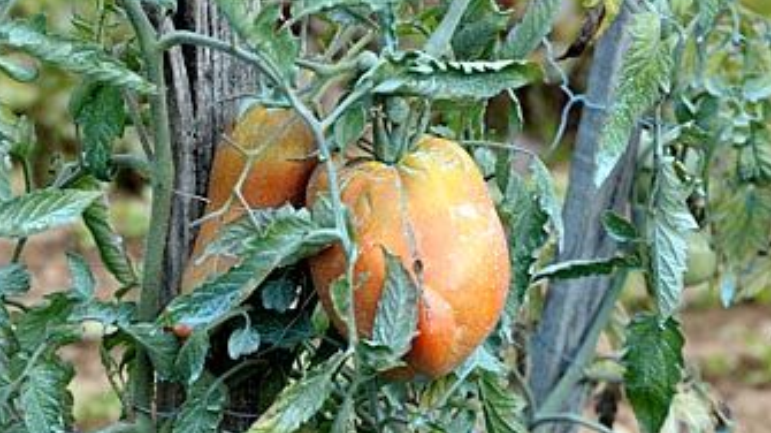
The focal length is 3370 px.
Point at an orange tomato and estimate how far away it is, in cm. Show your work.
Position in the image: (426, 247)
Edge pixels: (390, 164), (459, 365)
Size in pixels = sqrt((459 - 390)^2 + (365 - 164)^2) = 213 px
Actual size: about 8.6 cm
Distance = focal length * actual size / size in pixels = 3370 * 8.6 / 213 = 136.1 cm
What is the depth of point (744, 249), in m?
1.768
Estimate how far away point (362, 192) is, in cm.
136.6
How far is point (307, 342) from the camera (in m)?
1.438
